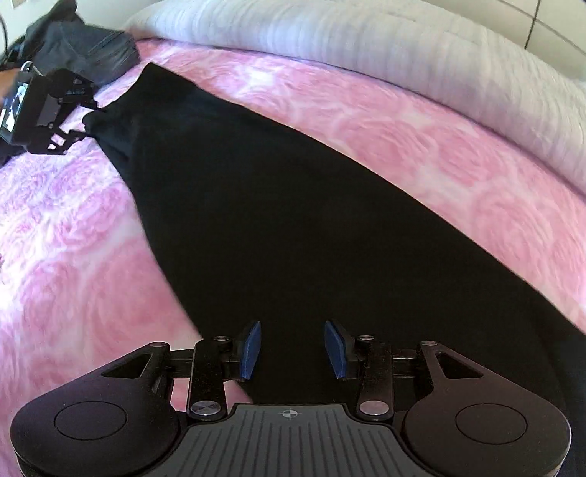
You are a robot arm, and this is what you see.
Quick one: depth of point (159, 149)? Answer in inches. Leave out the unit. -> 12.9
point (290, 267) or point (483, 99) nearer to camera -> point (290, 267)
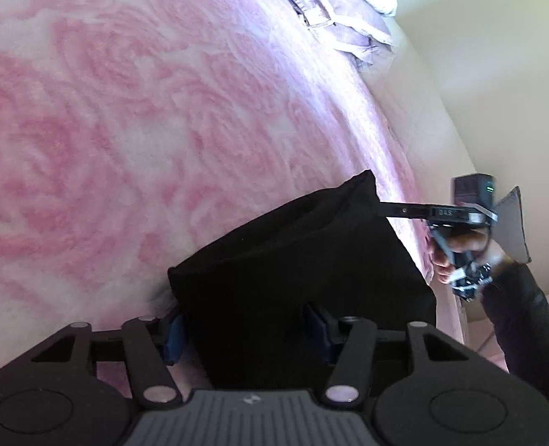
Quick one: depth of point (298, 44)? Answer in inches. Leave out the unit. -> 22.8
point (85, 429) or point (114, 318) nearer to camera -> point (85, 429)
